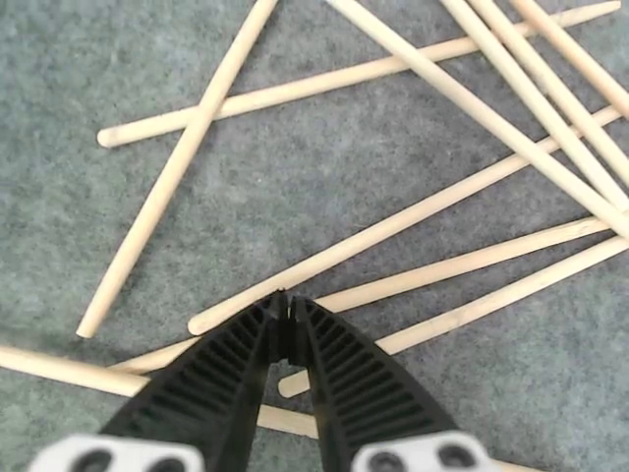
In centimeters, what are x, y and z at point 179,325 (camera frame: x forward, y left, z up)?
(13.8, 4.0, -2.9)

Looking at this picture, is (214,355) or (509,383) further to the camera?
(509,383)

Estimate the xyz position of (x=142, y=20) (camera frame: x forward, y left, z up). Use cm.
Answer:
(15.0, 5.6, 7.1)

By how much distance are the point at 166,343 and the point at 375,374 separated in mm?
71

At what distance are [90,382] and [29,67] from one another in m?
0.100

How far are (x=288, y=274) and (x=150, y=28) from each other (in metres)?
0.094

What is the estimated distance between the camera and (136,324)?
0.136 meters

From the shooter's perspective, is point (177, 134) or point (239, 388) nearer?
point (239, 388)

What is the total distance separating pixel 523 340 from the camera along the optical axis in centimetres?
15.0

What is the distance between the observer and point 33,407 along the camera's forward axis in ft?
0.425

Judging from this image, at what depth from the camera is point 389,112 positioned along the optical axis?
6.15 inches

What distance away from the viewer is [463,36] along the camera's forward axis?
163 mm

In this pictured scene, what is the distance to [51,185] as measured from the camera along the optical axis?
139 millimetres

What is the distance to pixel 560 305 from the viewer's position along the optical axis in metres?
0.154

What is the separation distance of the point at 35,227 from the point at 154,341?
0.050 m

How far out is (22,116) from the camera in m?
0.141

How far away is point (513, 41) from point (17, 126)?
0.553ft

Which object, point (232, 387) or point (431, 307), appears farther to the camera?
point (431, 307)

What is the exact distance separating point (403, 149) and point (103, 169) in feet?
0.324

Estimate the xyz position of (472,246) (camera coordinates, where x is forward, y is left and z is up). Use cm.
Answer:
(15.3, -5.5, -0.5)

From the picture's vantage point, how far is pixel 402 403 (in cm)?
8.7
